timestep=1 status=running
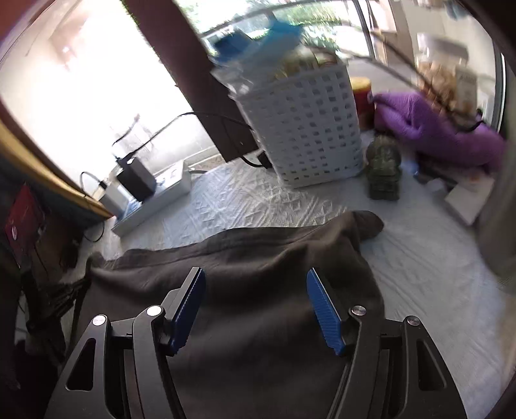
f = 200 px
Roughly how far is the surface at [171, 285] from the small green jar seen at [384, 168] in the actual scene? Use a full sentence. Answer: As the crow flies, the surface at [171, 285] to the small green jar seen at [384, 168] is 22.8 centimeters.
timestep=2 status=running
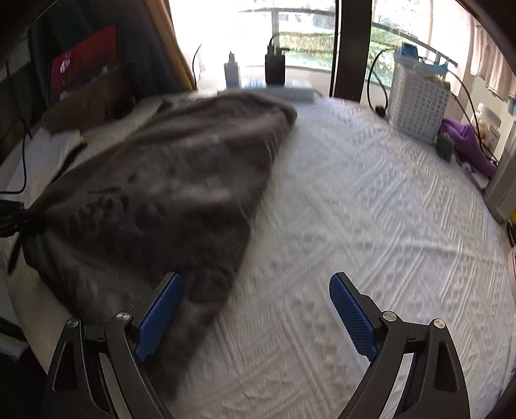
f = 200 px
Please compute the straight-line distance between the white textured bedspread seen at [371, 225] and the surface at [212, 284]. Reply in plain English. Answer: Straight-line distance, the white textured bedspread seen at [371, 225] to the surface at [212, 284]: 13.8 centimeters.
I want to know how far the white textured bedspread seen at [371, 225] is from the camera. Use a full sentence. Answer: In camera coordinates, the white textured bedspread seen at [371, 225] has a depth of 15.4 centimeters.
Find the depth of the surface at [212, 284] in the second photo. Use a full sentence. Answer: The surface at [212, 284] in the second photo lies at roughly 11.7 centimeters from the camera.
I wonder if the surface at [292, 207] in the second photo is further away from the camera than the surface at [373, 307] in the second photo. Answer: Yep.
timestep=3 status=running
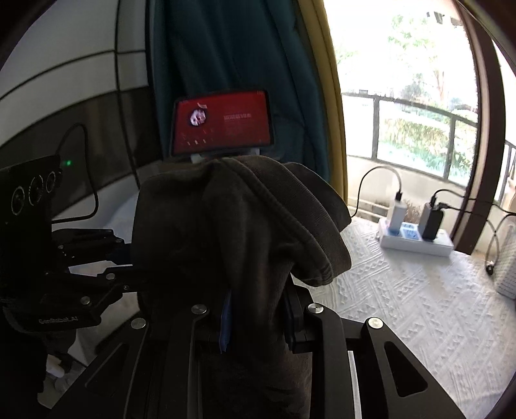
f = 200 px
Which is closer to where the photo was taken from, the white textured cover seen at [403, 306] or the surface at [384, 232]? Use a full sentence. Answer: Looking at the white textured cover seen at [403, 306] and the surface at [384, 232], what sits nearer the lens is the white textured cover seen at [403, 306].
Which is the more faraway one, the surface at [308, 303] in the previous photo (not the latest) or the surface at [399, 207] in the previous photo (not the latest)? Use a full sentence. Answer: Of the surface at [308, 303] in the previous photo (not the latest) and the surface at [399, 207] in the previous photo (not the latest), the one with the larger depth is the surface at [399, 207] in the previous photo (not the latest).
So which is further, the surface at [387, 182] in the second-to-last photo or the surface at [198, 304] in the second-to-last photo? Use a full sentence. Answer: Comparing the surface at [198, 304] in the second-to-last photo and the surface at [387, 182] in the second-to-last photo, the more distant object is the surface at [387, 182] in the second-to-last photo.
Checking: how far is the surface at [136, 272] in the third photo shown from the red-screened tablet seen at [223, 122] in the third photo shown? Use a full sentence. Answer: The distance from the surface at [136, 272] in the third photo shown to the red-screened tablet seen at [223, 122] in the third photo shown is 40.3 centimeters.
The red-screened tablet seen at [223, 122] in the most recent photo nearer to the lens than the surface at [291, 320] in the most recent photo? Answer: Nope.
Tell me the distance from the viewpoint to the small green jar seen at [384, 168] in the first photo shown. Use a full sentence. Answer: The depth of the small green jar seen at [384, 168] in the first photo shown is 13.5 centimeters.
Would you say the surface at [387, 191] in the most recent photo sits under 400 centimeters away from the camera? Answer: Yep.
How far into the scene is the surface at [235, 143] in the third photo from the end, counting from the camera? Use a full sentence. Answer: The range from the camera to the surface at [235, 143] in the third photo from the end is 31.9 centimeters.
